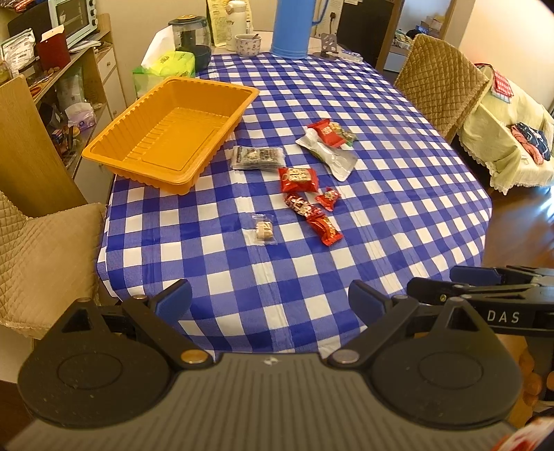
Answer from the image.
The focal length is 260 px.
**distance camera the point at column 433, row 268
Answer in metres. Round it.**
0.34 m

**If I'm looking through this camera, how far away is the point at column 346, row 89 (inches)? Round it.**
25 in

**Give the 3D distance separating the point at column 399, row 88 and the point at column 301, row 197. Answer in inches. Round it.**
44 in

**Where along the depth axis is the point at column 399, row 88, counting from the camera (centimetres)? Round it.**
107 cm

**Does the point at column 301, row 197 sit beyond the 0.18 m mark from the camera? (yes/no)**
Yes

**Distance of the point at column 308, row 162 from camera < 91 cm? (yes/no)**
Yes

